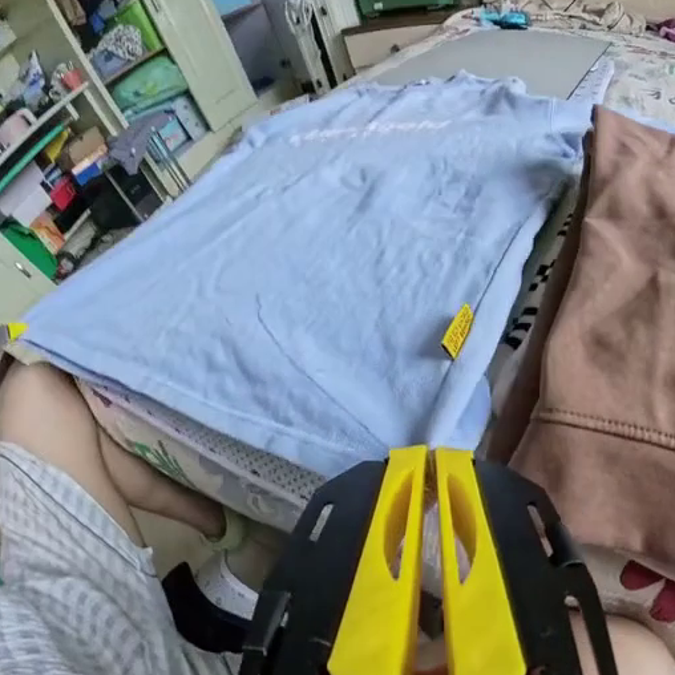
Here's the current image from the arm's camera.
Q1. Is the surface at 299,328 nearer to the camera than the surface at 388,368, or the other way round? Answer in JSON.
A1. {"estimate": "surface at 388,368"}

Q2. Is the surface at 649,356 nearer to the camera than the surface at 214,488, or the other way round? Answer in JSON.
A2. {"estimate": "surface at 649,356"}

Q3. Is the surface at 331,211 nearer to the camera than the surface at 343,579, or the other way round? Answer in JSON.
A3. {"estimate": "surface at 343,579"}

Q4. What is the depth value of the surface at 670,156 in m? Answer in JSON.
A4. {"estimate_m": 0.272}

